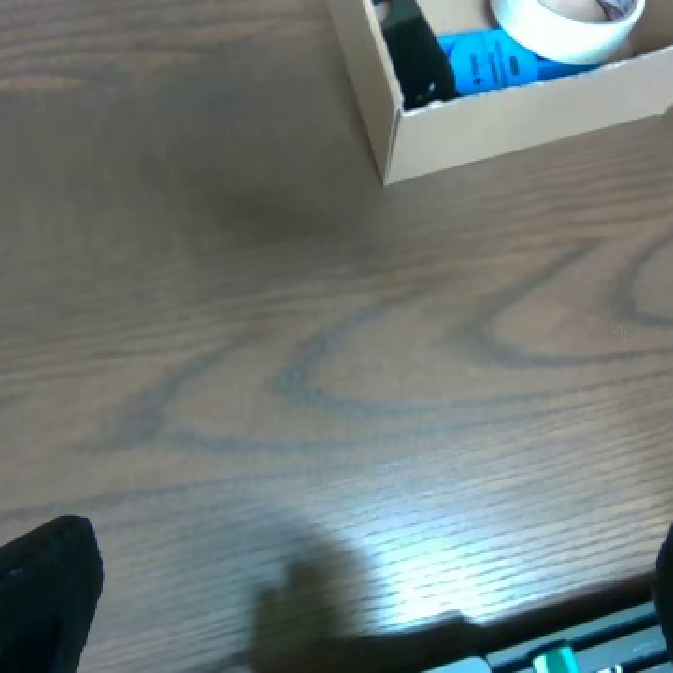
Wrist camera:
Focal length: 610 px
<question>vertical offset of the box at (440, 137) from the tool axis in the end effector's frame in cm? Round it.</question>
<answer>up: 3</answer>
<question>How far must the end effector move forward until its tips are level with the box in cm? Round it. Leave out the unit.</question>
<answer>26</answer>
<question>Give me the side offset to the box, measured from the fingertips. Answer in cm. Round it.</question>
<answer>right: 3</answer>
